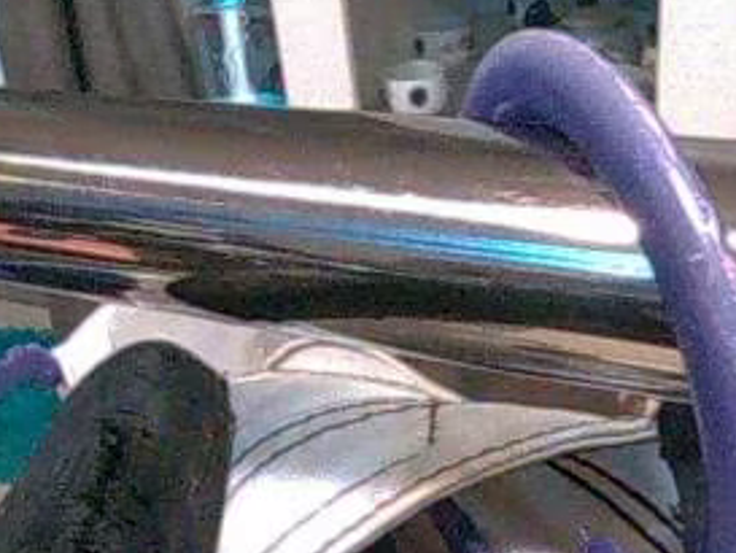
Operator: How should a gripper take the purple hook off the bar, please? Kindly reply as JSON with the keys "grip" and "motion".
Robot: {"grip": "hold the hook gently but firmly below its curve", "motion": "lift it up until the curve clears the bar, then move it away"}
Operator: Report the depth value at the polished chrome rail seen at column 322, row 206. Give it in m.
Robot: 0.10 metres
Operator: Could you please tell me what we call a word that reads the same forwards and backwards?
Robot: A palindrome
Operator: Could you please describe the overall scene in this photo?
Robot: A thick, shiny metal bar runs across the view, with a glossy purple hook curving over it at the right. Below the bar is pale, silvery material with dark curved lines, next to a dark rounded object at the lower left. Pale upright panels and some blurry items can be seen in the background.
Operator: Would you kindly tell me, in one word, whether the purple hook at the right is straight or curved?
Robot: Curved
